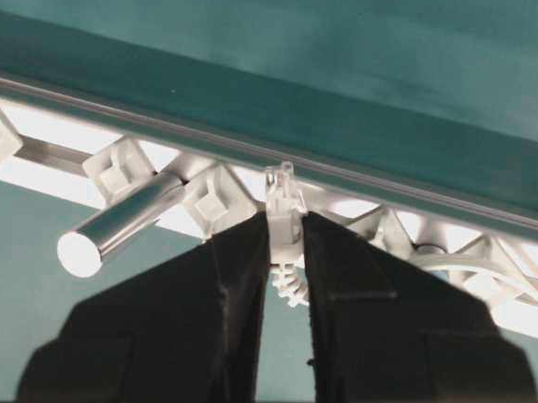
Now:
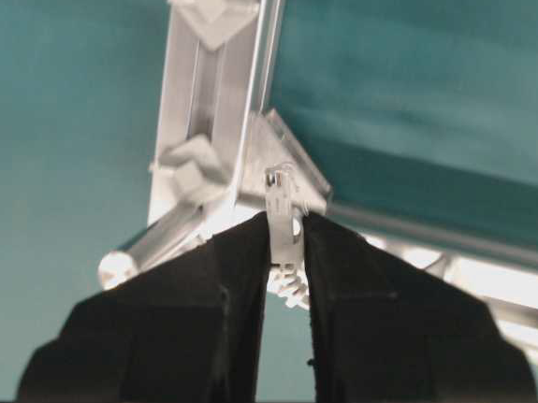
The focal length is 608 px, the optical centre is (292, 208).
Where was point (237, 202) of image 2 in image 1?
out of view
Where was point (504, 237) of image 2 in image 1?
[87, 93]
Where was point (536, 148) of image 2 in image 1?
[94, 3]
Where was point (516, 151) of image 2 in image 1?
[80, 6]
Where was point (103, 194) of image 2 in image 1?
out of view
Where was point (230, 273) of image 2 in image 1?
on the gripper
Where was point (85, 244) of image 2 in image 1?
out of view
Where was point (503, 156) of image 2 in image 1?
[71, 12]
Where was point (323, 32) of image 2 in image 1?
out of view
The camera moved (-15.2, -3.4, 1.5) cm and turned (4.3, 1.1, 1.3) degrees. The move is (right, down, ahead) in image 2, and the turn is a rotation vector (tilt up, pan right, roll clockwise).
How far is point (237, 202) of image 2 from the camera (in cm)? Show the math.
In image 1: out of view, so can't triangulate
Depth ≈ 19.7 cm
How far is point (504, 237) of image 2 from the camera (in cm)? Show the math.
In image 1: (87, 93)
Lens distortion: small
Without the rotation = (87, 93) rotated by (-4.3, -1.1, -1.3) degrees = (74, 144)
Parallax in x = 74 − 504 = -430 px
Pixels from centre = 74 − 292 = -218 px
Depth = (focal length × move right − pixels from centre × move ahead) / parallax = (608 × (-15.2) − (-218) × 1.5) / (-430) = (-9241.6 − (-327)) / (-430) = -8914.6 / (-430) = 20.7 cm
